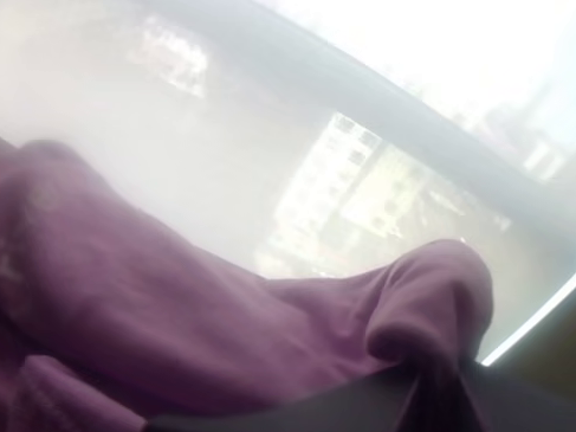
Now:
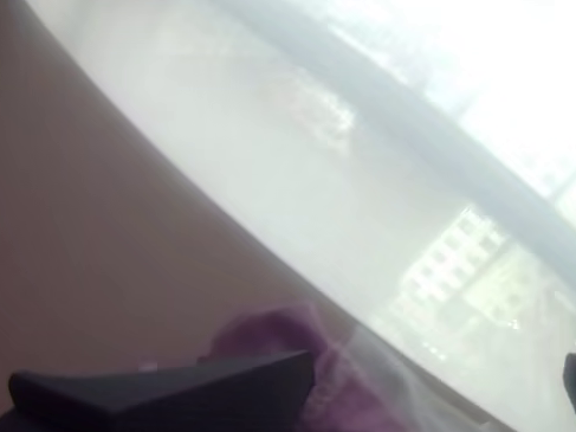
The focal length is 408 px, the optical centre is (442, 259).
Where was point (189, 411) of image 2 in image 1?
on the gripper
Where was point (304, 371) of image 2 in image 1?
on the gripper
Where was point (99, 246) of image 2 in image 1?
out of view
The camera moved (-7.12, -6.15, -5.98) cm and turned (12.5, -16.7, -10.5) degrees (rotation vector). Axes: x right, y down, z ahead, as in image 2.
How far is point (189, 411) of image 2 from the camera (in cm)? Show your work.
Same point in image 1: it moves with the camera, so can't triangulate
Depth by eye ≈ 5.2 cm
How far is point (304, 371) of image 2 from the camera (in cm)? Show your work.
Same point in image 1: it moves with the camera, so can't triangulate
Depth by eye ≈ 10.2 cm
